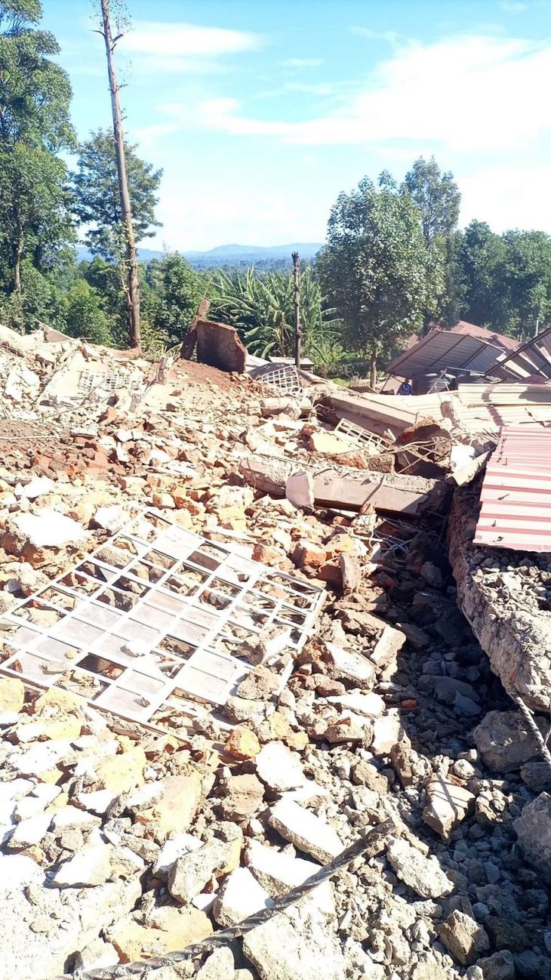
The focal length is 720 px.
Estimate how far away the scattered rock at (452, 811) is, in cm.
351.2
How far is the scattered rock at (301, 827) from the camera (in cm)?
330.3
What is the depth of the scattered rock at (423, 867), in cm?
315.0
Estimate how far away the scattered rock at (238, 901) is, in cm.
292.4
